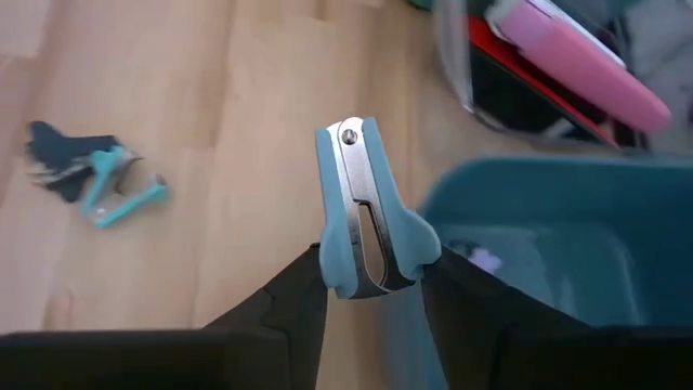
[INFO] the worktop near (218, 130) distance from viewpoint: 281 millimeters
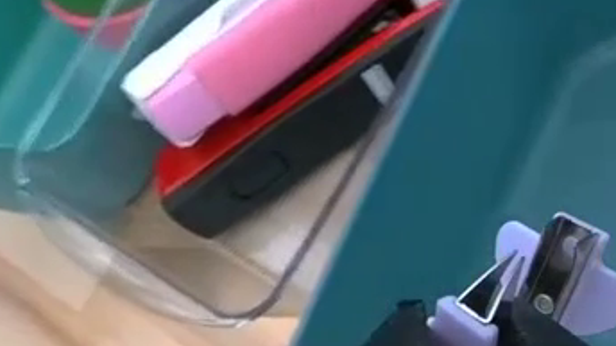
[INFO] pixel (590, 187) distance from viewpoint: 266 millimeters
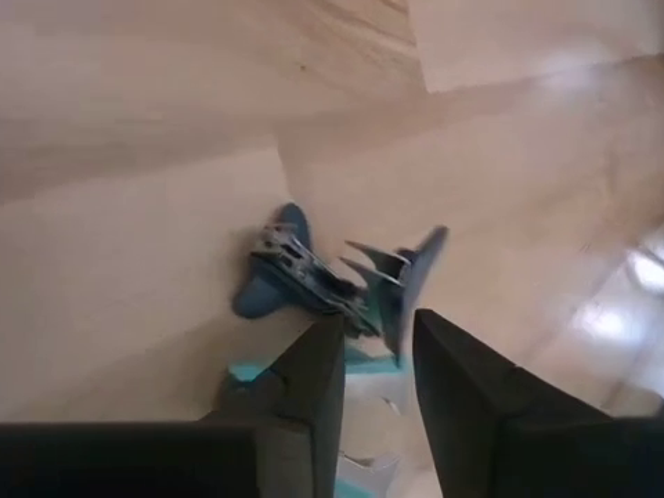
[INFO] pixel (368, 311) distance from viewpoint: 120 millimeters
